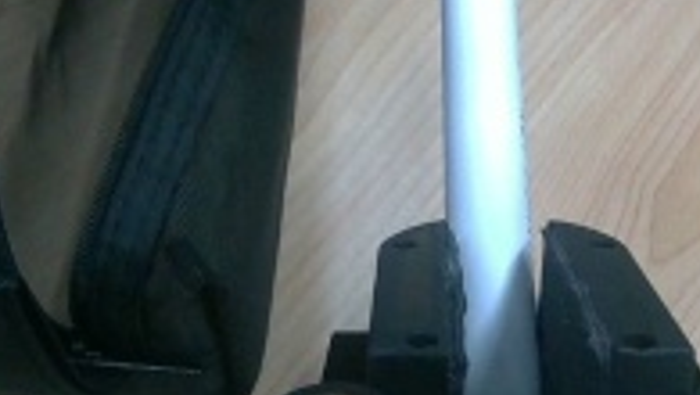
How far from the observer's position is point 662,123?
0.776 feet

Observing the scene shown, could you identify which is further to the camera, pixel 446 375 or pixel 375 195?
pixel 375 195

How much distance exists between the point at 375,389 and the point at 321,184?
15.3 centimetres

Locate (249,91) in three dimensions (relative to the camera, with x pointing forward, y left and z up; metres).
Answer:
(0.166, 0.020, 0.021)

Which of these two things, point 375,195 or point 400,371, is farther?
point 375,195

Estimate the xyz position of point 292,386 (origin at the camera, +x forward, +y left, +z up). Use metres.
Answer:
(0.192, 0.014, -0.047)

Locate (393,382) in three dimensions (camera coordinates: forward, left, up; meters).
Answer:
(0.077, -0.004, -0.019)

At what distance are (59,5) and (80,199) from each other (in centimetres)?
5.7

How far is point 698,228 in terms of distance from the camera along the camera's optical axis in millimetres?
213

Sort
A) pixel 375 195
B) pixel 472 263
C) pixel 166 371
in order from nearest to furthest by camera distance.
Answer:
pixel 472 263
pixel 166 371
pixel 375 195

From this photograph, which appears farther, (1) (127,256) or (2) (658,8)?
(2) (658,8)

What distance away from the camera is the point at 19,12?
214 mm

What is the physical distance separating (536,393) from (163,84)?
0.095 meters

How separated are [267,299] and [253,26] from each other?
0.061 m

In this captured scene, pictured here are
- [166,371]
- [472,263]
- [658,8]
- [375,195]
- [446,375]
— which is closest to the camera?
[446,375]

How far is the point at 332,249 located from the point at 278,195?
38 mm

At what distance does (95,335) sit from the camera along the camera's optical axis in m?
0.151

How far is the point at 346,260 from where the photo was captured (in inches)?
8.39

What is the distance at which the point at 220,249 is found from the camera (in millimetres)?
153

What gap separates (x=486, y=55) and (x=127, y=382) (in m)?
0.101

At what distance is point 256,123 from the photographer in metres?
0.167

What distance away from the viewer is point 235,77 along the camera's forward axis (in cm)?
16.1

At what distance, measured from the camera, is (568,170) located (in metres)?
0.227
